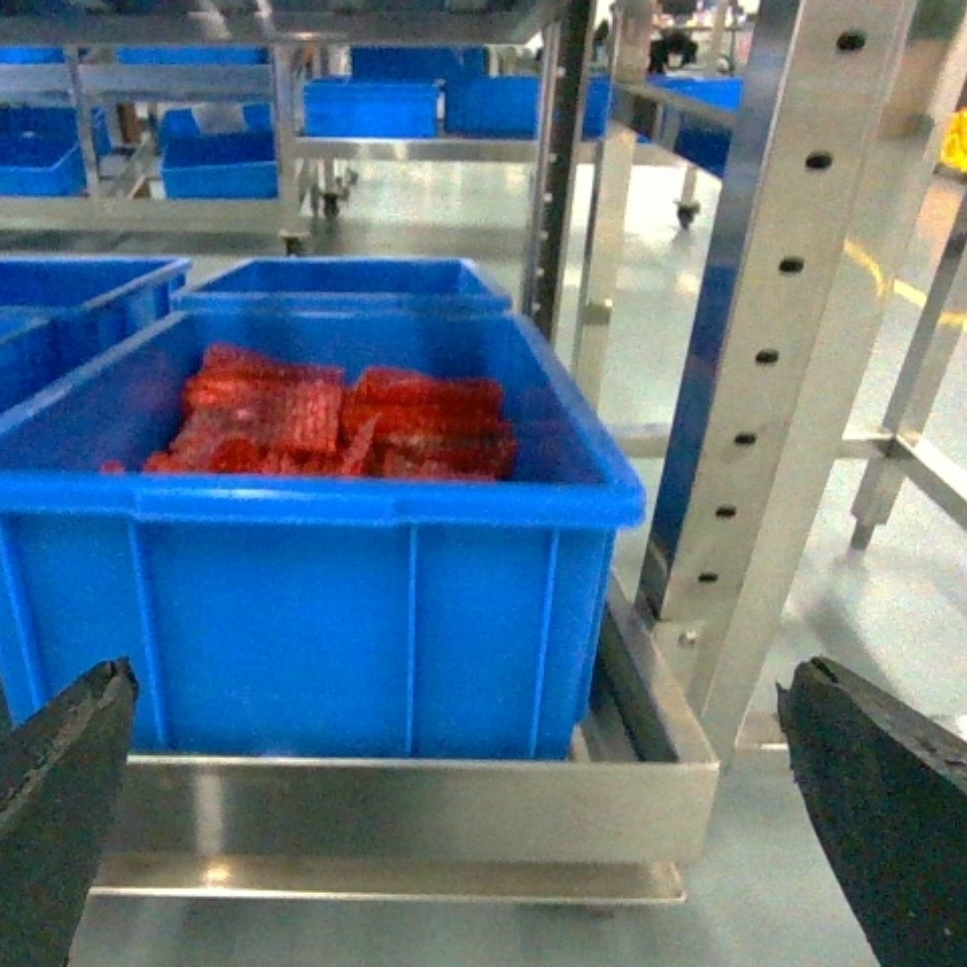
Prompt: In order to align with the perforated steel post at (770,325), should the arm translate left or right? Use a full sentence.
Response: The perforated steel post at (770,325) is positioned to the gripper's right.

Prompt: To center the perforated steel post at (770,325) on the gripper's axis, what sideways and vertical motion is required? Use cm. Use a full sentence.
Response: The in-plane displacement from the gripper axis to the perforated steel post at (770,325) amounts to 19.0 centimeters right and 6.3 centimeters down.

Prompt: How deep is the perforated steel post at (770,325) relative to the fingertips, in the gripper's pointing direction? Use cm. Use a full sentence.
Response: The approach-axis offset between the TCP and the perforated steel post at (770,325) is 33.9 centimeters.

